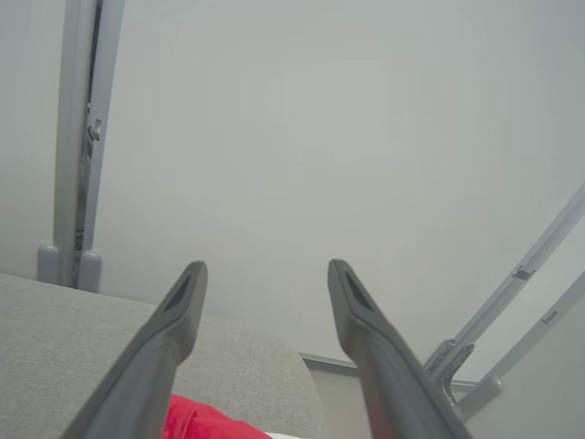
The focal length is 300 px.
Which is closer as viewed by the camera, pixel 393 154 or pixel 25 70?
pixel 25 70

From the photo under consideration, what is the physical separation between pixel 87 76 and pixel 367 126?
47.6 cm

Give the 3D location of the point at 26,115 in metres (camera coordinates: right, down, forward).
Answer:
(-0.432, -0.171, 0.456)

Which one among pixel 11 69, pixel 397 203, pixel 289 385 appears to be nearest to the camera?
pixel 289 385

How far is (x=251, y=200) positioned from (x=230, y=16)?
29.7 centimetres

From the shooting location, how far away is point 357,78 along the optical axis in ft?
1.77

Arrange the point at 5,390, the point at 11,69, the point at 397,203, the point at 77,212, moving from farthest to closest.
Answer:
the point at 397,203
the point at 77,212
the point at 11,69
the point at 5,390

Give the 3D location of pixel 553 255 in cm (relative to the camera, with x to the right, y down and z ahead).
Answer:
(62.5, 8.7, 76.0)

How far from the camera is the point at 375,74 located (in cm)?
54.3

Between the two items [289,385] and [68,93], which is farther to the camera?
[68,93]

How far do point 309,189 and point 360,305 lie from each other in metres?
0.52

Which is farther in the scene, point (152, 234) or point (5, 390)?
point (152, 234)

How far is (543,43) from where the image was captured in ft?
1.88

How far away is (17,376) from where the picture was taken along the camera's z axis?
208mm

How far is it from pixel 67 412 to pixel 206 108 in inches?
18.03

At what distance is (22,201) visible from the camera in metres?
0.50

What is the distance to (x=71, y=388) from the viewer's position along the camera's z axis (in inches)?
8.59

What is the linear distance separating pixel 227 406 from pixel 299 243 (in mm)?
402

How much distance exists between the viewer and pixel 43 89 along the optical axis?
0.45 meters

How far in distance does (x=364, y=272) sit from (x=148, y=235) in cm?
47.7

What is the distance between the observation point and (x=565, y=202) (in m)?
0.72

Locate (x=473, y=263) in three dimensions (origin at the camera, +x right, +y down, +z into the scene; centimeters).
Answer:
(42.4, 10.4, 74.2)

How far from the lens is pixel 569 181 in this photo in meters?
0.70
